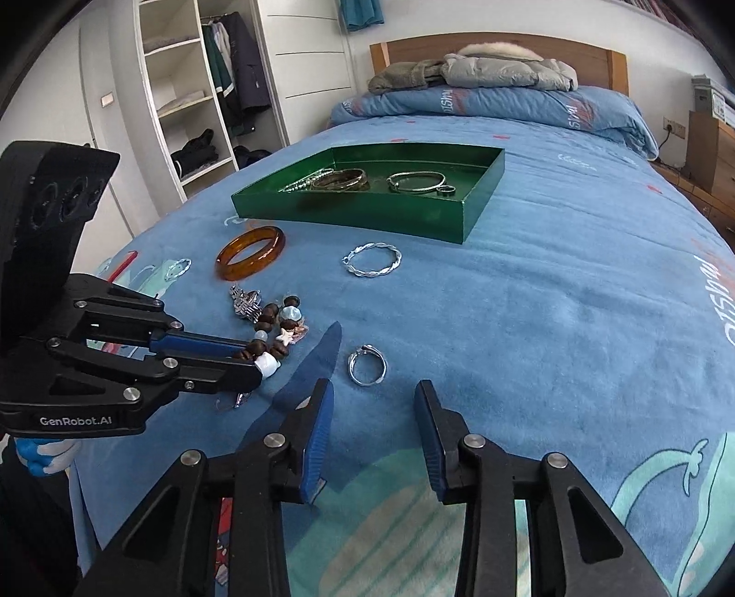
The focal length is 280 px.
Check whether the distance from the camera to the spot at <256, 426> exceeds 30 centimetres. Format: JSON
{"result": false}
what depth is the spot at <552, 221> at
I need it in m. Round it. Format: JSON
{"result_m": 0.21}
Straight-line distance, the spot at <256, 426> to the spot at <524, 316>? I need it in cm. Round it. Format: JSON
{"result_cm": 15}
